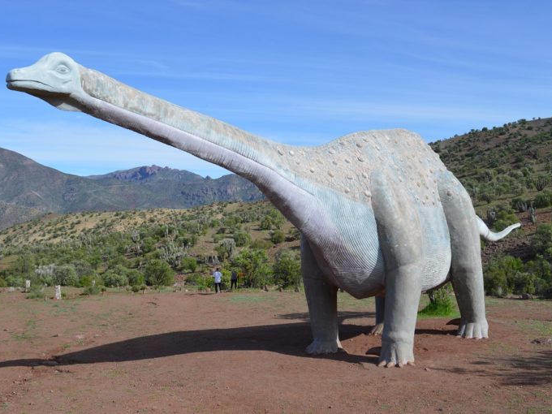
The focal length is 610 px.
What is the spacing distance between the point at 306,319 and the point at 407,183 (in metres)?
6.41

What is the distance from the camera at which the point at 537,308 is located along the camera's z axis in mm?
14749

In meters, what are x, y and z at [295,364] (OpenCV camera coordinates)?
(0.27, 2.11, 8.16)

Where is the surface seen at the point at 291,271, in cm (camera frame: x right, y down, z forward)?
(59, 252, 2383)

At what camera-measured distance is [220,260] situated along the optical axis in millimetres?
34508

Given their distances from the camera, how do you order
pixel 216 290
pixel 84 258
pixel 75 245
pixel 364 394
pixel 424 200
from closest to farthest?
1. pixel 364 394
2. pixel 424 200
3. pixel 216 290
4. pixel 84 258
5. pixel 75 245

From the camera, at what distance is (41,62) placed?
20.5 feet

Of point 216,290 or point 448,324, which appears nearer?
point 448,324

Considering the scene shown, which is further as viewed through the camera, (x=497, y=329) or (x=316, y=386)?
(x=497, y=329)

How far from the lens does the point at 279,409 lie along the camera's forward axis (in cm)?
643

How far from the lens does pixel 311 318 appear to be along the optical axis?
347 inches

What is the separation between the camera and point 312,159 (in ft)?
26.3

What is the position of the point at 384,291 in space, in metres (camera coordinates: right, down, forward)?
(1.47, 1.15, 8.29)

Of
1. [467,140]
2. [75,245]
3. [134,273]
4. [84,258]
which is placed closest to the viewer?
[134,273]

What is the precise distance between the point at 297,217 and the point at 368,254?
1.07 m

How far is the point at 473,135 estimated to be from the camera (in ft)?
204

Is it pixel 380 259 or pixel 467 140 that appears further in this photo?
pixel 467 140

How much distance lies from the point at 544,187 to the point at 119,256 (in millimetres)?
25744

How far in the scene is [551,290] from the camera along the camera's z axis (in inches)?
744

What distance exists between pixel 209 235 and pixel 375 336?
105 feet

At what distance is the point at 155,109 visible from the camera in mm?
6695

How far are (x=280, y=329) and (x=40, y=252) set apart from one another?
3770cm

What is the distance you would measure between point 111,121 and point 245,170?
1.61 m
